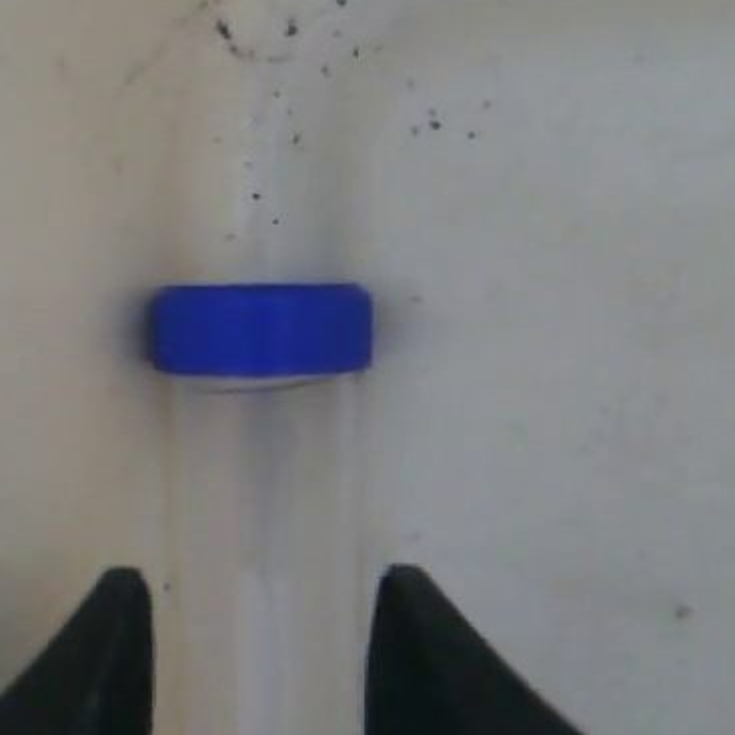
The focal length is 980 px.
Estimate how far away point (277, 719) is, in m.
0.151
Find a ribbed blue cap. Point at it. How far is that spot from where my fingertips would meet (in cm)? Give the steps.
Where the fingertips would meet: pixel (265, 638), depth ≈ 12.0 cm
Ribbed blue cap: pixel (263, 329), depth ≈ 11.7 cm
Ahead = object depth - fingertip depth = 11.7 - 12.0 = -0.3 cm
Right of the fingertips ≈ 0.0 cm
Down from the fingertips ≈ -3.7 cm
Total distance = √(ahead² + right² + down²) = √((-0.3)² + 0.0² + (-3.7)²) = 3.7 cm
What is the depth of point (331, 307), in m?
0.122
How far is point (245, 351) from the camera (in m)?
0.117
